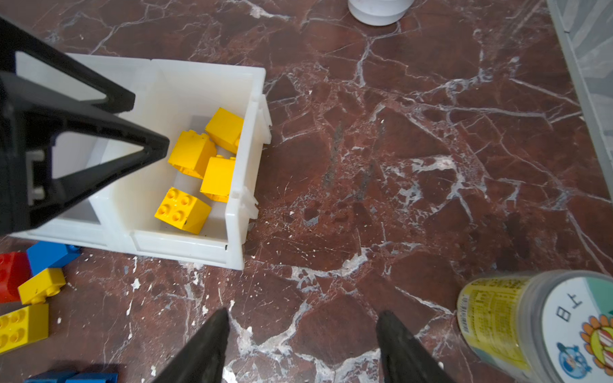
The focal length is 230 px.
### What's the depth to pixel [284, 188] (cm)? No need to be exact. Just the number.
27

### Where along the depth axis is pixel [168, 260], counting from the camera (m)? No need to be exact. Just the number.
0.25

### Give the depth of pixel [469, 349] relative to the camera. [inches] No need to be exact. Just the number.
9

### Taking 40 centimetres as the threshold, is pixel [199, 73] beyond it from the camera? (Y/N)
N

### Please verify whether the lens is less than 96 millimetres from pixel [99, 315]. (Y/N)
N

